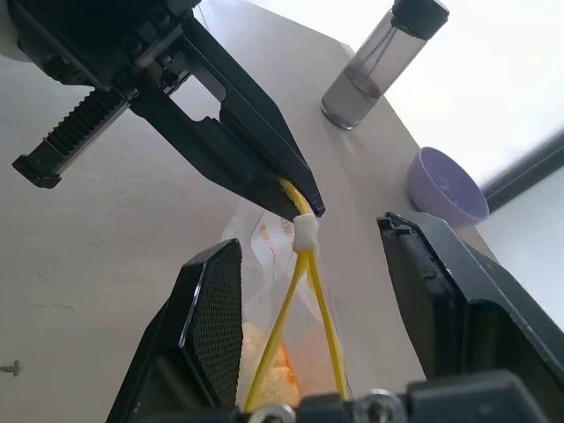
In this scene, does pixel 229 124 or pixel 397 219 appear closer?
pixel 397 219

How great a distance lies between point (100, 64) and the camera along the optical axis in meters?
0.101

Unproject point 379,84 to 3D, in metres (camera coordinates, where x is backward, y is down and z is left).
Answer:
(-0.489, -0.178, -0.146)

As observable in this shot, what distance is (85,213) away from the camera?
0.226 m

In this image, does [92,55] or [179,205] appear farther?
[179,205]

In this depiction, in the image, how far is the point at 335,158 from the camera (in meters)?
0.480

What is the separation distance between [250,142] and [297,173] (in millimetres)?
19

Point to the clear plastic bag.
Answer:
(263, 264)

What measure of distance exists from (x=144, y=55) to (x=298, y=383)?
201mm

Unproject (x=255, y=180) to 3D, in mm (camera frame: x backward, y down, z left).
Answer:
(-118, -10, 7)

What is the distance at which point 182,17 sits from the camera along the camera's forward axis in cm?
10.7

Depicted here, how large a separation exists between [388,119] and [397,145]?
8.3 centimetres

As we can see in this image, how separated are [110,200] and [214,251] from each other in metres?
0.182

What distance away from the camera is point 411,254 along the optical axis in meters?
0.072

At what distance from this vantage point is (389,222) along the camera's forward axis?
3.41 inches

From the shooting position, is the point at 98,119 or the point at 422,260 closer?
the point at 422,260

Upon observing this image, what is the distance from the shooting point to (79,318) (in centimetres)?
19.5

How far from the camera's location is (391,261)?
0.087 meters
